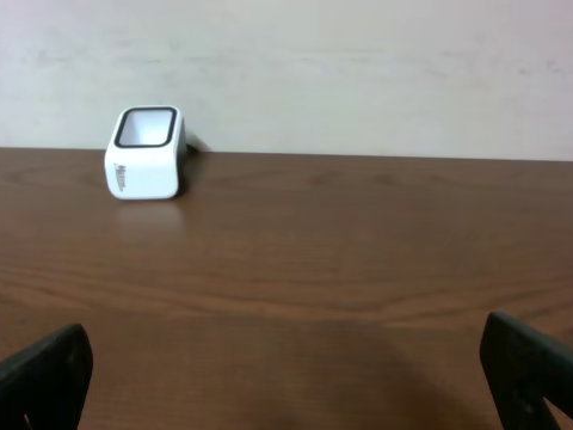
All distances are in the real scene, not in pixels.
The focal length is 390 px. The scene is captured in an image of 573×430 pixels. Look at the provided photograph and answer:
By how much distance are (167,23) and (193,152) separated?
18.6 centimetres

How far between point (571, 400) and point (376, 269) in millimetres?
312

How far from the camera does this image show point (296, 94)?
55.6cm

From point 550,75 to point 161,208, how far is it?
0.540 meters

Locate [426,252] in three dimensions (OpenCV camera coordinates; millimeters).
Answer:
(143, 38, 398)

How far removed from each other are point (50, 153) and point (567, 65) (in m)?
0.765

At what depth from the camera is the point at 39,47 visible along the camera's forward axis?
543 mm

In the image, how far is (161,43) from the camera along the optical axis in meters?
0.531

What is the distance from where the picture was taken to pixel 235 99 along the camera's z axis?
566 mm

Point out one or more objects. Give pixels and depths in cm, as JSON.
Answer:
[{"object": "pale wall", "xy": [379, 60], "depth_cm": 52.4}, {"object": "scanner", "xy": [143, 152], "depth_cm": 45.5}]

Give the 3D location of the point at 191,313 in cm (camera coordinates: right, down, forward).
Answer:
(-8.0, 8.3, 32.6)

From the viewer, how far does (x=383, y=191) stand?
506 millimetres

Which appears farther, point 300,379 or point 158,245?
point 158,245

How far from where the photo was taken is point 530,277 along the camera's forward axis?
366 millimetres

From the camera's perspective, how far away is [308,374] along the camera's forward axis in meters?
0.278

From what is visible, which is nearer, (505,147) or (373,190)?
(373,190)

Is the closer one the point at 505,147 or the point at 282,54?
the point at 282,54

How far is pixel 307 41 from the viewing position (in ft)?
1.697
